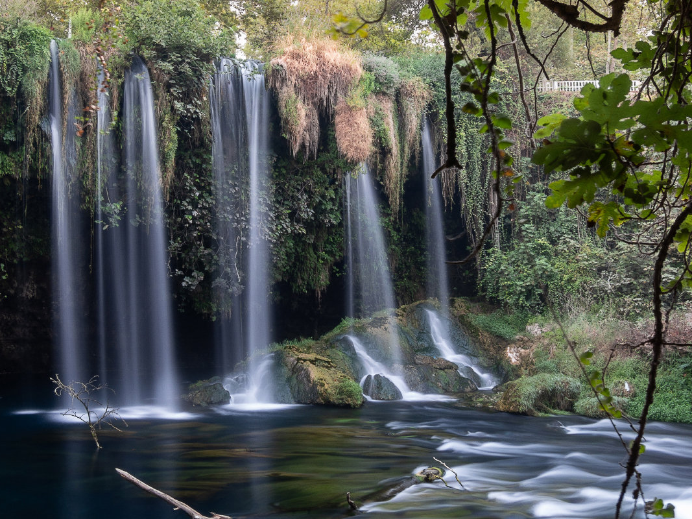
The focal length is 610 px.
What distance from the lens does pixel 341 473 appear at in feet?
19.5

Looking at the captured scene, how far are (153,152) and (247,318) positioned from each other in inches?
160

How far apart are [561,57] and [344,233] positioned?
10.6 m

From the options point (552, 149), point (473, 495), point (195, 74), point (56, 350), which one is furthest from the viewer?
point (56, 350)

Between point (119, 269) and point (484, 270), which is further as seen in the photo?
point (484, 270)

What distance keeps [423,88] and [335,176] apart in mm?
2732

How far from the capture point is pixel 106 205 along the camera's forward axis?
10240 mm

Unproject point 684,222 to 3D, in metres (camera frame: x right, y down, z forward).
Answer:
(0.86, -0.09, 1.55)

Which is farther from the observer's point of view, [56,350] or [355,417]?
[56,350]

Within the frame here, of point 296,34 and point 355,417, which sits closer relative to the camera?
point 355,417

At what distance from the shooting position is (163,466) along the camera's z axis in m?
6.23

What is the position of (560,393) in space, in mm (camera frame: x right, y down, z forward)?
(3303, 2063, 9396)

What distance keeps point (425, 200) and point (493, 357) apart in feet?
14.0

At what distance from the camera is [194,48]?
10343mm

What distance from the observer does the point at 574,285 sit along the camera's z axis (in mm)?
12750

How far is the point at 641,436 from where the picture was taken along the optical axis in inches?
40.1

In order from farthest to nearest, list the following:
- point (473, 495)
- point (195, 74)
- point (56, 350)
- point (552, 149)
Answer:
point (56, 350), point (195, 74), point (473, 495), point (552, 149)

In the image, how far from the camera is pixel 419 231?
48.7ft

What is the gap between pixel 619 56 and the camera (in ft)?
4.50

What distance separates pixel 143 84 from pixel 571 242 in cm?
930

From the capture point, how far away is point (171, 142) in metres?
10.2

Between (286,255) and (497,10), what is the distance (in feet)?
37.4

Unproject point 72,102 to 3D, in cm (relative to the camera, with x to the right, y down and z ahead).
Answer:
(-443, -254, 972)
